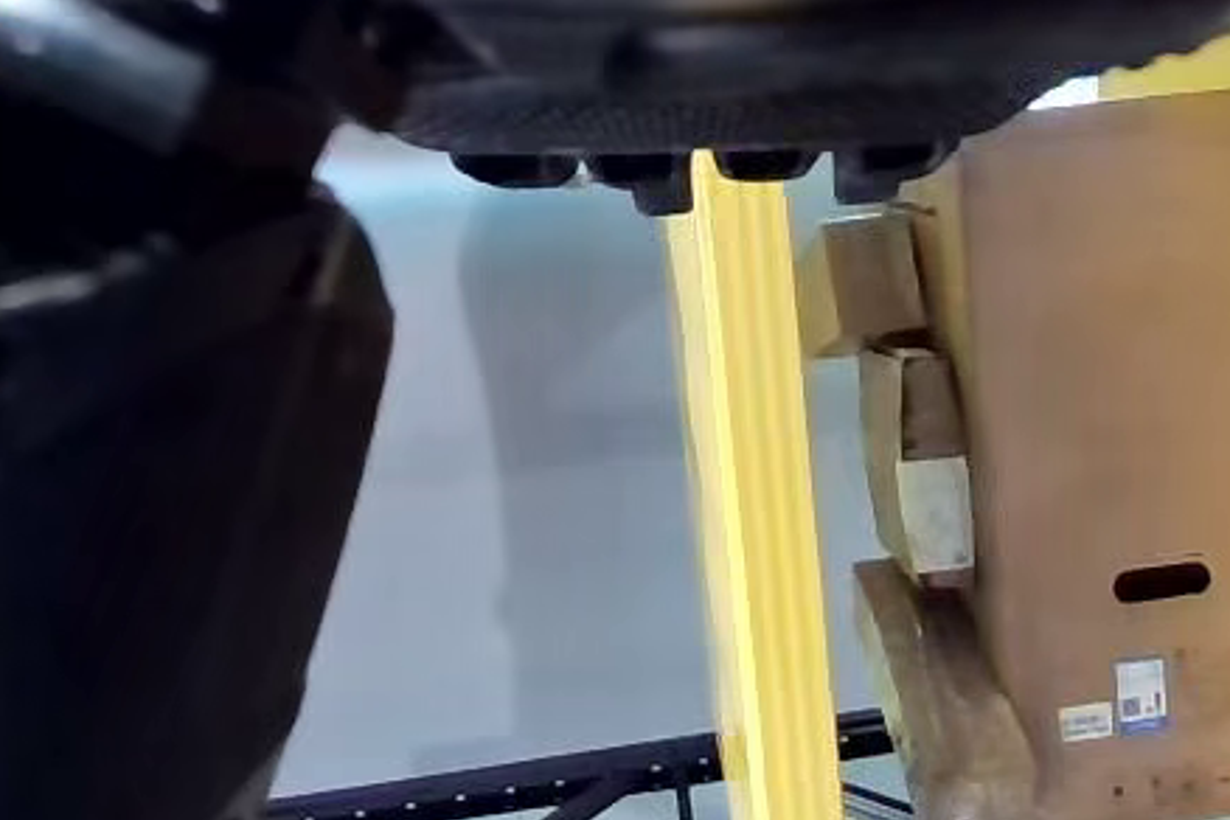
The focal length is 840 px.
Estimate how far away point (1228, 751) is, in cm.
74.7
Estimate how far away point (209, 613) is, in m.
0.064
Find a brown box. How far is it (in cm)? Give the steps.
Position in the image: (1113, 248)
Edges: (1096, 108), (1191, 818)
Apparent span = sqrt((1191 - 1096)^2 + (818 - 108)^2) = 716 px
Actual span ≈ 62.8 cm
Depth = focal length * actual span / apparent span = 840 * 62.8 / 716 = 73.7 cm
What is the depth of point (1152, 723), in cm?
74.1
